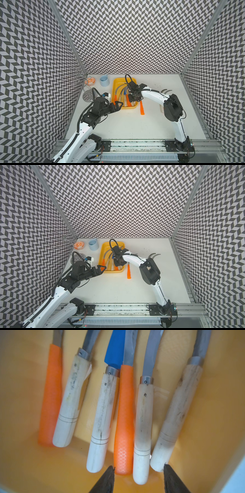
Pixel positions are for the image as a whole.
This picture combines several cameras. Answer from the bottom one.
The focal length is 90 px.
### What distance lies between the sickle handles at [143, 423] and the tips of the gripper (inches)?
approx. 1.9in

